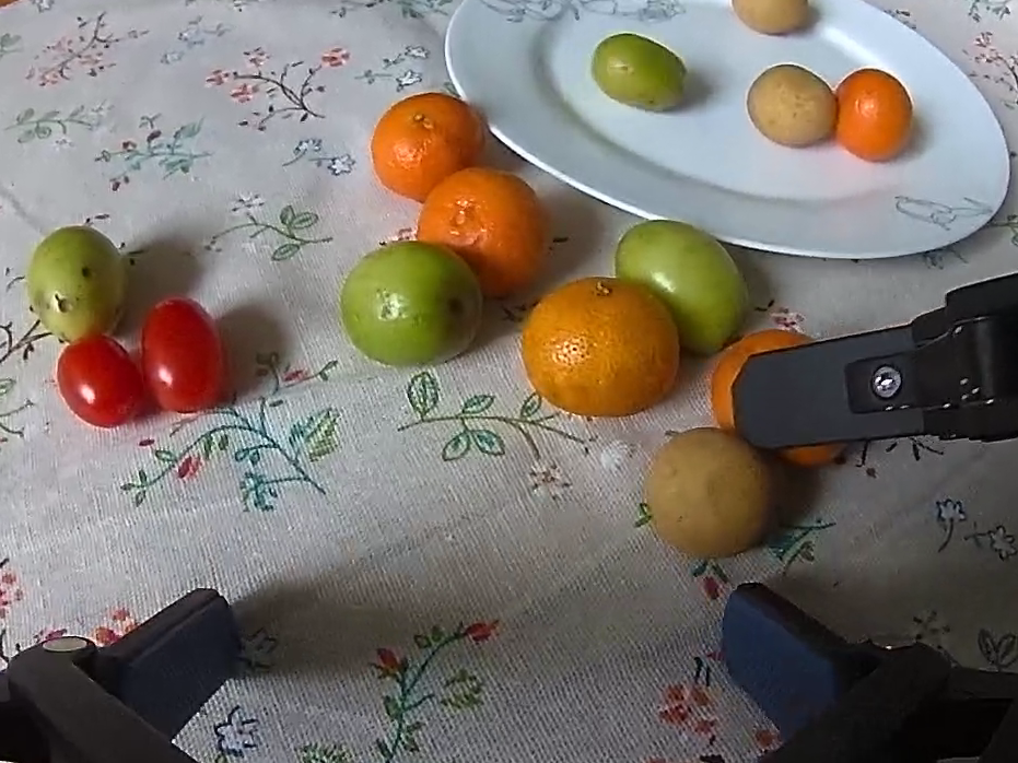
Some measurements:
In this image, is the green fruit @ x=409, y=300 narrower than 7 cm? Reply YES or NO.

YES

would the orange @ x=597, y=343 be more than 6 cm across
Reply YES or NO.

NO

